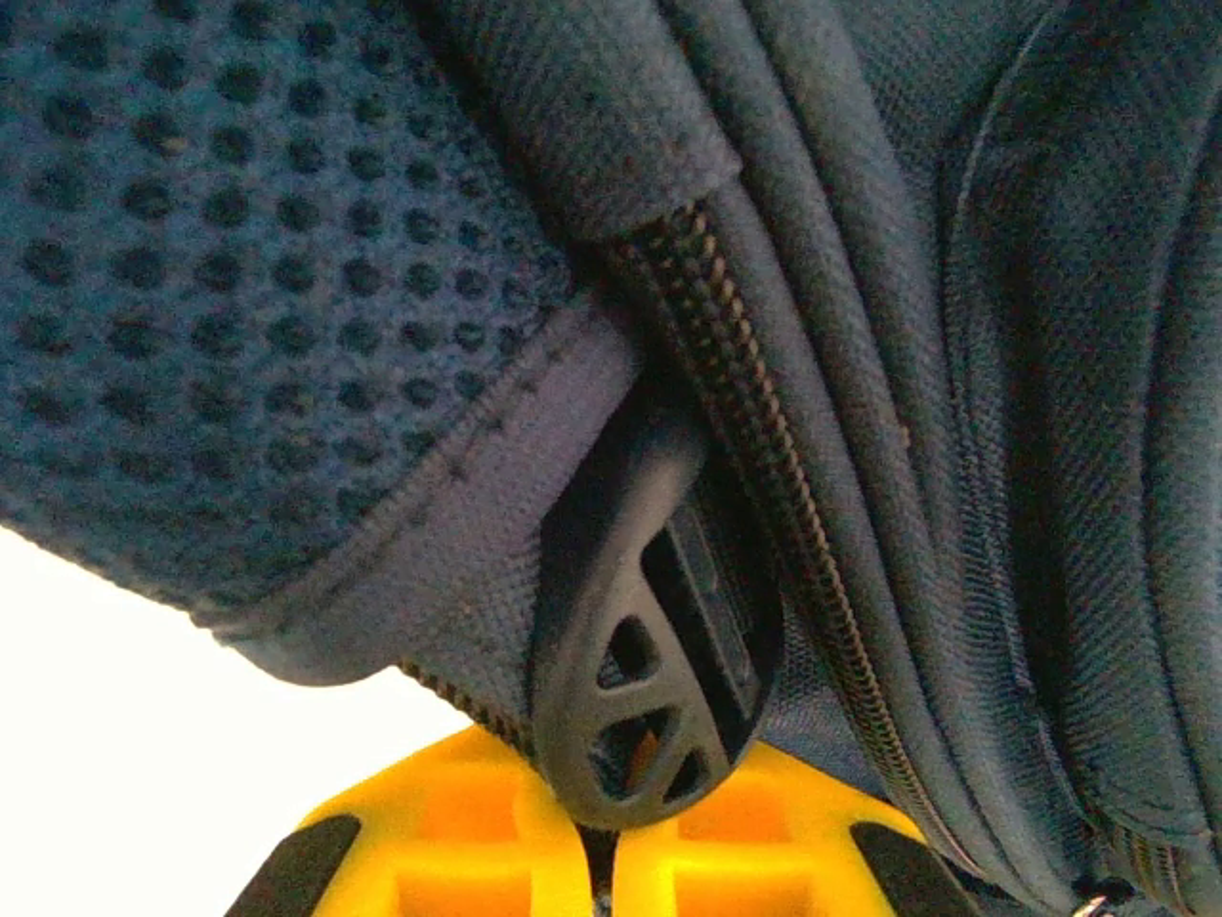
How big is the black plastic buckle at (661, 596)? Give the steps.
Physical span: about 3.5 cm
Edges: (643, 823), (677, 402)
Apparent span = sqrt((677 - 643)^2 + (823 - 402)^2) = 422 px
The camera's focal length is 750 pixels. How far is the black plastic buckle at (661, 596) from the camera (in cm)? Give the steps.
Depth = focal length * physical span / apparent span = 750 * 3.5 / 422 = 6.2 cm
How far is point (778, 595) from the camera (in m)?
0.083
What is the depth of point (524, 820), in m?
0.064
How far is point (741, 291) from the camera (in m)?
0.060
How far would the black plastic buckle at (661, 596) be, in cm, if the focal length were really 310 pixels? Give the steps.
Depth = focal length * physical span / apparent span = 310 * 3.5 / 422 = 2.6 cm
